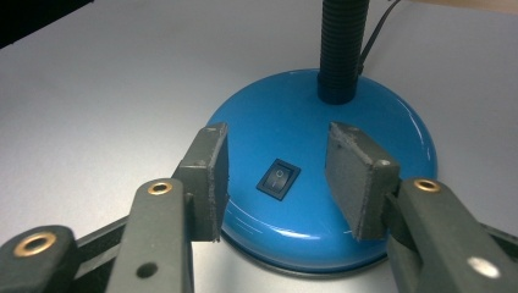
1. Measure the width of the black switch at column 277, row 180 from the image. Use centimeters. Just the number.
1.4
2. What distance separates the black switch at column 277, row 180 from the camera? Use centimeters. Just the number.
13.6
